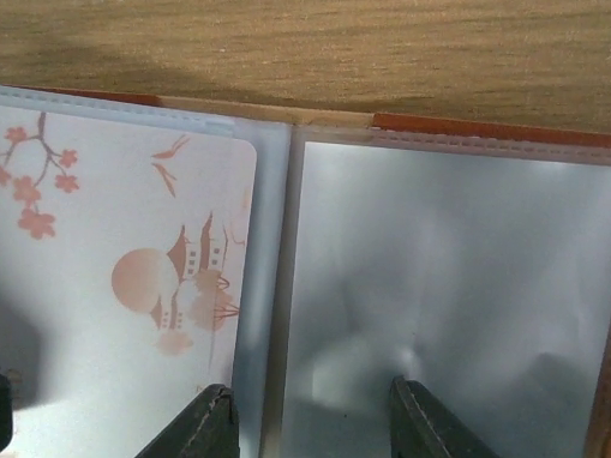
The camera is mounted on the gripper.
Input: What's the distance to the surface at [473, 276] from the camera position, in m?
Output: 0.085 m
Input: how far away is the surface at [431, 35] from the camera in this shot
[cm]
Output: 9.3 cm
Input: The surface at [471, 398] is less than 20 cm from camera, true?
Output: Yes
